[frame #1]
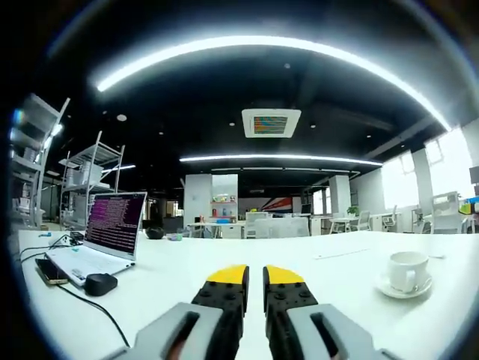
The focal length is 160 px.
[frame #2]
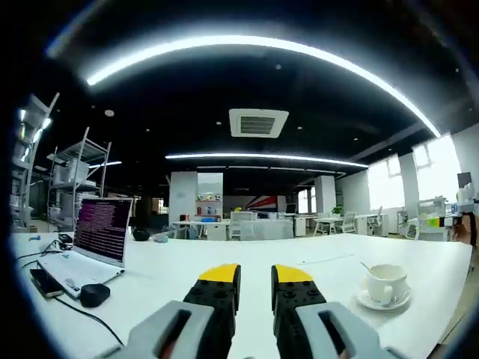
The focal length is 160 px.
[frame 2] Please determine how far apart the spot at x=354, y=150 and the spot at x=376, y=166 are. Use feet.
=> 5.2 ft
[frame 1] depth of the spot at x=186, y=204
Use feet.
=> 17.0 ft
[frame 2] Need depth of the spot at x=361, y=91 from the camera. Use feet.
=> 5.2 ft
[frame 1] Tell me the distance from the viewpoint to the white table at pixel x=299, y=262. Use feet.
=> 1.7 ft
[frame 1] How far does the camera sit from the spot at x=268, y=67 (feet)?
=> 4.9 ft
